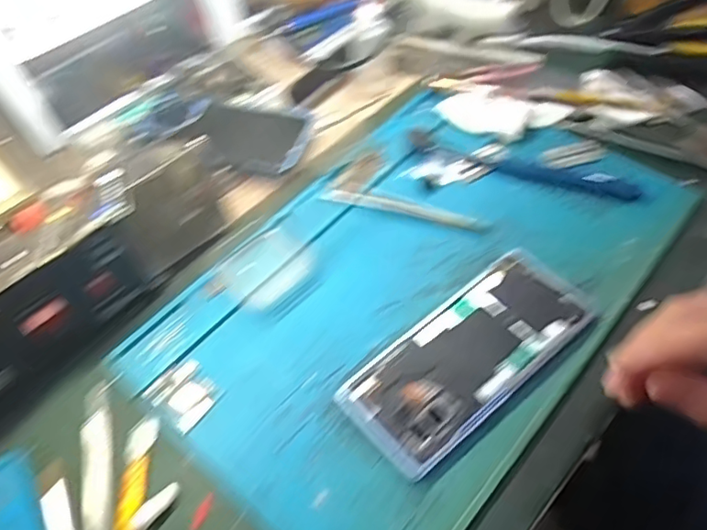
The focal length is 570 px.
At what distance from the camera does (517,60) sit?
52.9 cm

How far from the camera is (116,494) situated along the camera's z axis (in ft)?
1.112

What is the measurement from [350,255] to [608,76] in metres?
0.274

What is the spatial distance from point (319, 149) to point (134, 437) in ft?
0.855

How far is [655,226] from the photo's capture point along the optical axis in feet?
1.316

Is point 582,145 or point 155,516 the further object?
point 582,145

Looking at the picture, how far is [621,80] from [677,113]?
5.3 cm

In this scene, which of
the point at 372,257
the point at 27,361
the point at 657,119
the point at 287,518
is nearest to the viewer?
the point at 287,518

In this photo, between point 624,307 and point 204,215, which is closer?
point 624,307

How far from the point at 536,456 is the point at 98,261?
30.1 centimetres

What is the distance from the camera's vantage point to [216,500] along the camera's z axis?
12.95 inches

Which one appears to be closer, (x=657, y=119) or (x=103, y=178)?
(x=103, y=178)

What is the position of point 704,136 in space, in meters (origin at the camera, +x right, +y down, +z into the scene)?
(0.275, -0.101, 0.443)

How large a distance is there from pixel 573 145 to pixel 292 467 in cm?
32.7

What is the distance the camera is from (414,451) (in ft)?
1.080

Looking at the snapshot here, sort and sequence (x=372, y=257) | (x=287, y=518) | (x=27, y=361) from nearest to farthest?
(x=287, y=518) < (x=27, y=361) < (x=372, y=257)

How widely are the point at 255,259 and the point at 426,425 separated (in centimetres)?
17.5

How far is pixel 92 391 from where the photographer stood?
0.377m

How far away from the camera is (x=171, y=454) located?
13.74 inches

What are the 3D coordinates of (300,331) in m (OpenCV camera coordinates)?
(-0.036, 0.045, 0.390)

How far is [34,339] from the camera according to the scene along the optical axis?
359mm

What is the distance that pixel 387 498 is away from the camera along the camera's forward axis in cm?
31.9

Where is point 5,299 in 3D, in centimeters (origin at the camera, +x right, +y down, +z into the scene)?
(-20.1, 2.0, 33.5)
